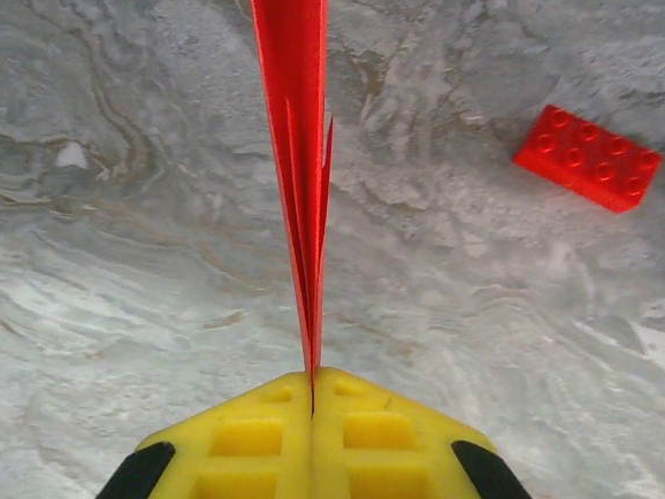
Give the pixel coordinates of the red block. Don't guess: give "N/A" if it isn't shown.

x=588, y=158

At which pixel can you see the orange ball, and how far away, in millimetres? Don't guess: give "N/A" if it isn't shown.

N/A

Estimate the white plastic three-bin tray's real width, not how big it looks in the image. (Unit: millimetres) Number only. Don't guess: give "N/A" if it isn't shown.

N/A

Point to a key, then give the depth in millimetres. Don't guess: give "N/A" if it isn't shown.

N/A

